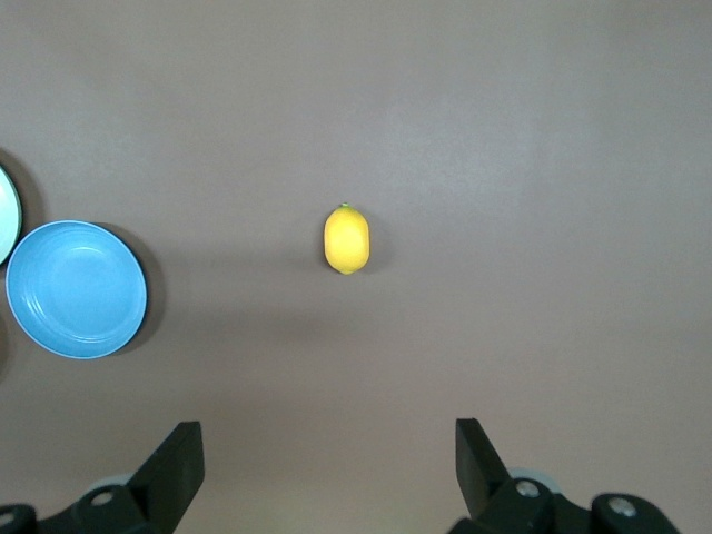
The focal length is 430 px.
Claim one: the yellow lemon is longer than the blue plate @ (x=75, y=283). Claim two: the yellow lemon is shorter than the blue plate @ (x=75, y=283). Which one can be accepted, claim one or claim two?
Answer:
claim two
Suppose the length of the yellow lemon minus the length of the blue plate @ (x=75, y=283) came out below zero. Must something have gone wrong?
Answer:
no
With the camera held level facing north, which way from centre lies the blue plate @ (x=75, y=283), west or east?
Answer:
west
